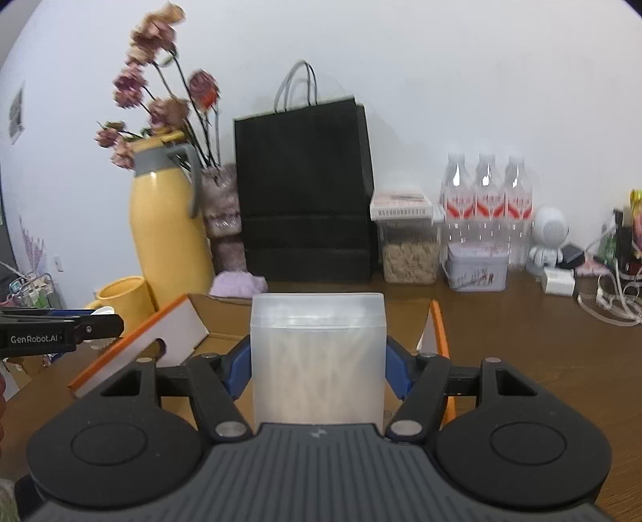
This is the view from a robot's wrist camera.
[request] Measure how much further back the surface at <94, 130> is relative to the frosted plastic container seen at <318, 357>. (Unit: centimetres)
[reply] Approximately 64.2 cm.
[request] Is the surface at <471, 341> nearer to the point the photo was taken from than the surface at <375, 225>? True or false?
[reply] True.
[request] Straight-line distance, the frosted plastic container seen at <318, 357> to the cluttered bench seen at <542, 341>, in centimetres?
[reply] Approximately 35.1 cm.
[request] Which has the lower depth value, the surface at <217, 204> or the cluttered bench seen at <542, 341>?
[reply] The cluttered bench seen at <542, 341>.
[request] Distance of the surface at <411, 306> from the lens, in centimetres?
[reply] Approximately 31.1 cm.
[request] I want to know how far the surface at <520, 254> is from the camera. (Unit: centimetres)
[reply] Approximately 50.1 cm.
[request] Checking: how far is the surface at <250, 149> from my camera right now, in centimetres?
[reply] Approximately 52.3 cm.
